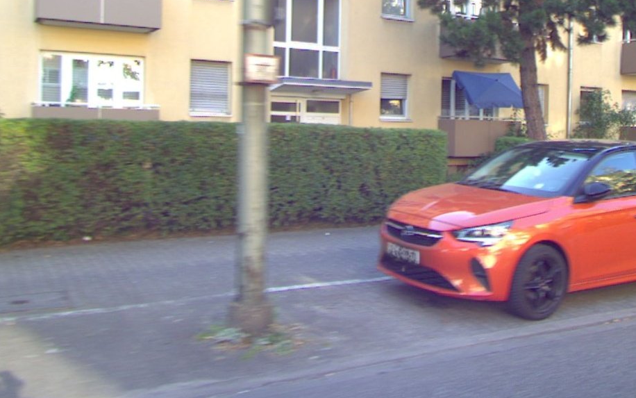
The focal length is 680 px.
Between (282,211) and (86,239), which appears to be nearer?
(86,239)

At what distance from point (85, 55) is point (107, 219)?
7.30m

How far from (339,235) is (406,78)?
433 inches

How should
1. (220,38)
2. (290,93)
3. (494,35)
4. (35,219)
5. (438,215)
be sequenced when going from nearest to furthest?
(438,215) < (35,219) < (494,35) < (220,38) < (290,93)

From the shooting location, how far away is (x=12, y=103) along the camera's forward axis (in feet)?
47.8

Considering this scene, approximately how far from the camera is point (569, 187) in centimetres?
608

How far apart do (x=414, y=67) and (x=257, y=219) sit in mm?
14935

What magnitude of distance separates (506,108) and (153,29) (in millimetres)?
11078

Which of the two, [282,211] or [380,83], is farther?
[380,83]

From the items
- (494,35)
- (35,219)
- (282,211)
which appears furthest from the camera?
(494,35)

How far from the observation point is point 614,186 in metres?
6.72

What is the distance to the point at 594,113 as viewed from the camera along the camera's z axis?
2243cm

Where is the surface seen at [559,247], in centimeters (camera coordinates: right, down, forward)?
(208, 40, 587)

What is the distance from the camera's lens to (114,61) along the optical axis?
612 inches

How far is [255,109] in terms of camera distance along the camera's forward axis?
5.01 meters

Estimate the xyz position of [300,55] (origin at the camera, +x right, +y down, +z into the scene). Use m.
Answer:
(-0.54, -4.17, 20.34)

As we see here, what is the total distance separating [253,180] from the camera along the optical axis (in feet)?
16.5

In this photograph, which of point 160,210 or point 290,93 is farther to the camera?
point 290,93

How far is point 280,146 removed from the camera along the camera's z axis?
9277mm

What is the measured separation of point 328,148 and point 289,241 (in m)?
1.52

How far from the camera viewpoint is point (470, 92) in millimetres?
18590

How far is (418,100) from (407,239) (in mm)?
13859

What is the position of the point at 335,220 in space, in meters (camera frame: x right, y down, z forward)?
(0.27, 0.29, 10.31)
